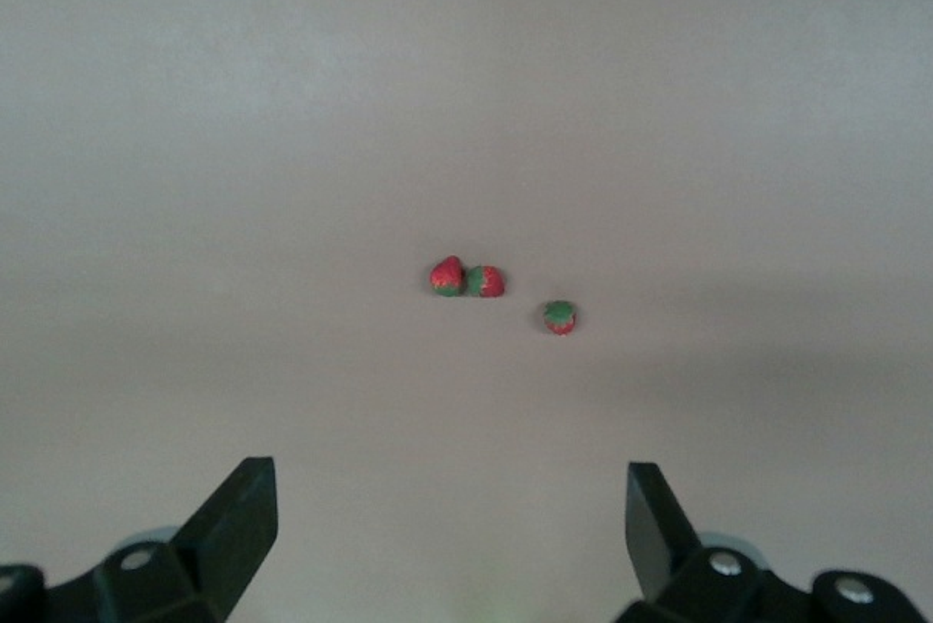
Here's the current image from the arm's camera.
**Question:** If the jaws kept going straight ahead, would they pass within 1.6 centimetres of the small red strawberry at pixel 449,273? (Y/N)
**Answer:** N

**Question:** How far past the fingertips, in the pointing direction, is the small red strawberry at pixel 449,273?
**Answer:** Looks like 39.7 centimetres.

